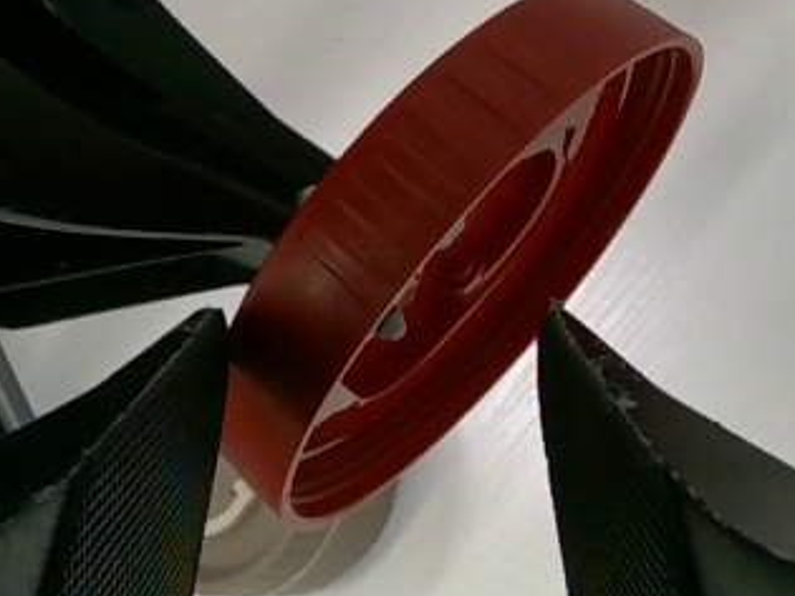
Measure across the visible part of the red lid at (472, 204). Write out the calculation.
Actual size ≈ 9.6 cm
Edges: (249, 479), (634, 5)
Size in the image = sqrt((634 - 249)^2 + (479 - 5)^2) = 611 px
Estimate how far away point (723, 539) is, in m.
0.069
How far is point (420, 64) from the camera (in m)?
0.524
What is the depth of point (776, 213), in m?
0.391
